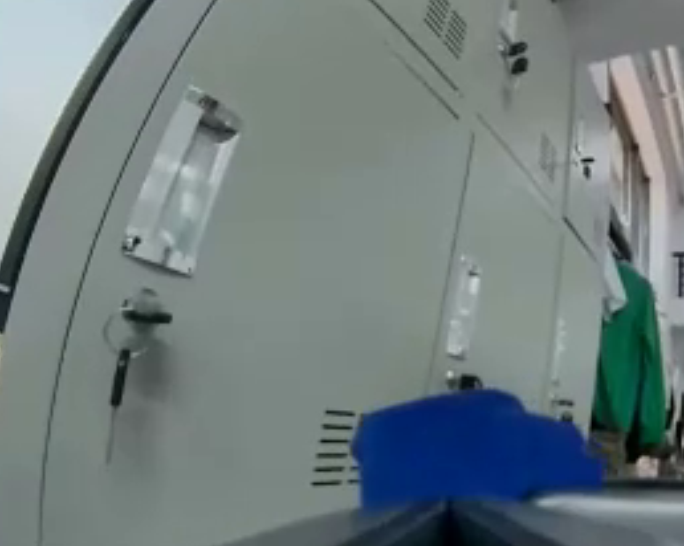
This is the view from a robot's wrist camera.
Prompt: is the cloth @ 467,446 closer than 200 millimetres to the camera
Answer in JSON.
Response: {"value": true}

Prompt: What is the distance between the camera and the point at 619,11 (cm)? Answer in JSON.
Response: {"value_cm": 130.2}

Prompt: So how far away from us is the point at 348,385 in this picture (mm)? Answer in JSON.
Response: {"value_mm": 309}

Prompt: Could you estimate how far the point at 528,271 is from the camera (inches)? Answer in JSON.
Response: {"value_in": 20.3}

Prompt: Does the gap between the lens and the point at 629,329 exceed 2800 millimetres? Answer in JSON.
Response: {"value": false}

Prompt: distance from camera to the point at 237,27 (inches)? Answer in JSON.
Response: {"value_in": 10.2}

